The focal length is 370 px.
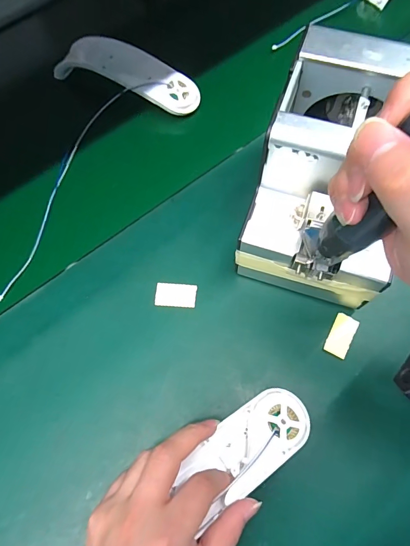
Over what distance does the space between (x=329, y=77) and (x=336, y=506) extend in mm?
358

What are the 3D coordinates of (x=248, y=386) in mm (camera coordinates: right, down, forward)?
(41, 106, 341)

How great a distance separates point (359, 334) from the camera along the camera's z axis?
355 millimetres

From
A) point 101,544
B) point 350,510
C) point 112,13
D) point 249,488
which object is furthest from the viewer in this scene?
point 112,13

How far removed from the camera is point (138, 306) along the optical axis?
0.37 metres

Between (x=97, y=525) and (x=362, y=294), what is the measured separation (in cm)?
26.8

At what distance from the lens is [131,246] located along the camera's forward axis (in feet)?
1.29

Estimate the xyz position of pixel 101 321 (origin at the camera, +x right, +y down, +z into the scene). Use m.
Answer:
(-0.104, 0.048, 0.366)

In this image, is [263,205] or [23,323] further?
[23,323]

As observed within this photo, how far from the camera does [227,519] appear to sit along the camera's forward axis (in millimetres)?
257

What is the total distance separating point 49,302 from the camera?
14.58 inches

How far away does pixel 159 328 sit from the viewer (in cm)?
36.2

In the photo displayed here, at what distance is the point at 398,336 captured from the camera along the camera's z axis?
1.160 feet

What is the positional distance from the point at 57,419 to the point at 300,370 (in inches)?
9.16

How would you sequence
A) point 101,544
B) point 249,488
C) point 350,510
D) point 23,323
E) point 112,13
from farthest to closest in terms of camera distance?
point 112,13
point 23,323
point 350,510
point 249,488
point 101,544

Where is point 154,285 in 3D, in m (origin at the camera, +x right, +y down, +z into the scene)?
(-0.052, 0.013, 0.375)

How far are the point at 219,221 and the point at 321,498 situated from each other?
10.72 inches

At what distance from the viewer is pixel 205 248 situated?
38.7 cm

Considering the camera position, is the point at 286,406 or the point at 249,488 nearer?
the point at 249,488

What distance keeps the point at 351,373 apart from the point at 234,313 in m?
0.12

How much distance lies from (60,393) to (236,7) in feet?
4.24

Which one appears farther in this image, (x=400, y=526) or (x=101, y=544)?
(x=400, y=526)

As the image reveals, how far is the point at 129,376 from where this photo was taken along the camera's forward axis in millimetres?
352
